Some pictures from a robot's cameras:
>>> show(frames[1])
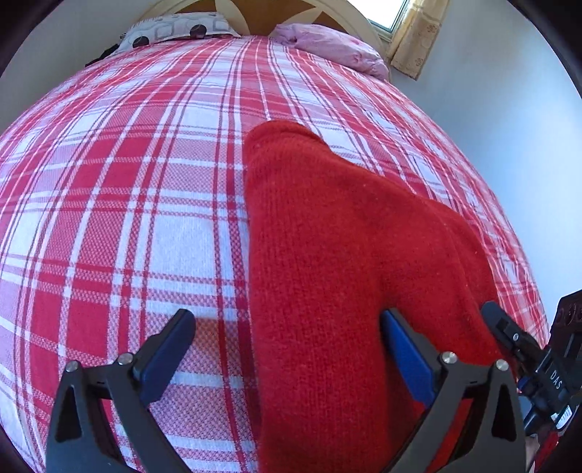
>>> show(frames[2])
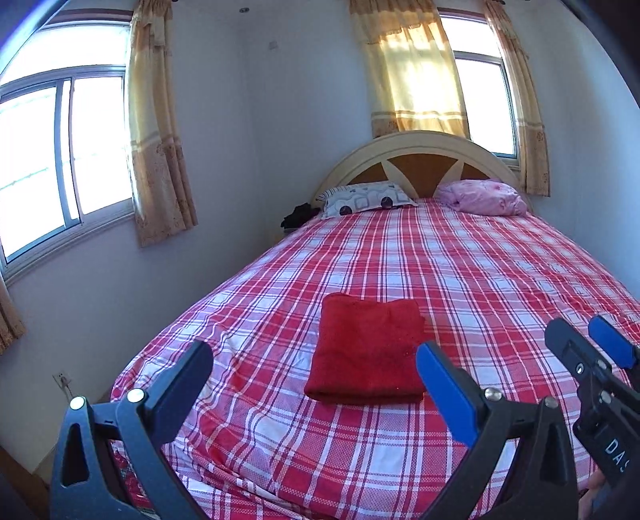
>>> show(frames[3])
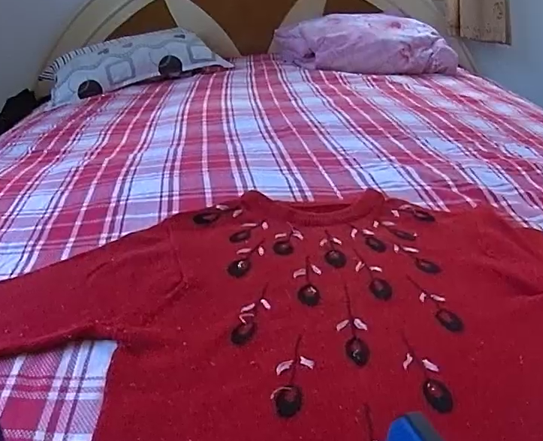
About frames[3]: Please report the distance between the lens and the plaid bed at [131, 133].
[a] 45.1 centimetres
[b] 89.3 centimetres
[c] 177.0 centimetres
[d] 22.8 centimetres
b
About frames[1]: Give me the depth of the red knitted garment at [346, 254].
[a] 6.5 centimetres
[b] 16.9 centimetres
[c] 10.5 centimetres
c
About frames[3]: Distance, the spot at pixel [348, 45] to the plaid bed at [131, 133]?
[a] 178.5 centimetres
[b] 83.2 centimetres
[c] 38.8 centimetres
b
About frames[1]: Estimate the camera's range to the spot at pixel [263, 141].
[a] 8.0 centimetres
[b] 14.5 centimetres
b
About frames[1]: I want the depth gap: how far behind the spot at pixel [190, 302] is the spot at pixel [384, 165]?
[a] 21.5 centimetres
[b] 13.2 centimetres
b
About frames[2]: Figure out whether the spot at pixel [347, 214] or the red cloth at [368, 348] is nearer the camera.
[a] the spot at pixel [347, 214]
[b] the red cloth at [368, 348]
b
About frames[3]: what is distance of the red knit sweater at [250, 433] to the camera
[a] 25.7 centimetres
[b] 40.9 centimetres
a
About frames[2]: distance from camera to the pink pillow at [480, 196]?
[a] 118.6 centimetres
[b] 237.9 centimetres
a
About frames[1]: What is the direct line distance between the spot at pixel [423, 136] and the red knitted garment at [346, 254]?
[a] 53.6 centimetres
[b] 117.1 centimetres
a
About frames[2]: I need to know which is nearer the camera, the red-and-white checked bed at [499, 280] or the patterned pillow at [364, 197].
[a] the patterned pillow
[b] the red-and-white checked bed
b
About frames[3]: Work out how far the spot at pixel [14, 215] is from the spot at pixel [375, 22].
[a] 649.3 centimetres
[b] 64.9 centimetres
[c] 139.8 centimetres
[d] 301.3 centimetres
c
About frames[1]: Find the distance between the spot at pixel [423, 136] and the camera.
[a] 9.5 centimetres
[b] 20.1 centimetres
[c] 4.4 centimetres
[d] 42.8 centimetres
d
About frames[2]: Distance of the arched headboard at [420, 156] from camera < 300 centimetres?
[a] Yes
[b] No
a
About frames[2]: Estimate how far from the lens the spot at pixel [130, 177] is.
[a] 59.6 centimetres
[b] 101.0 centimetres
b
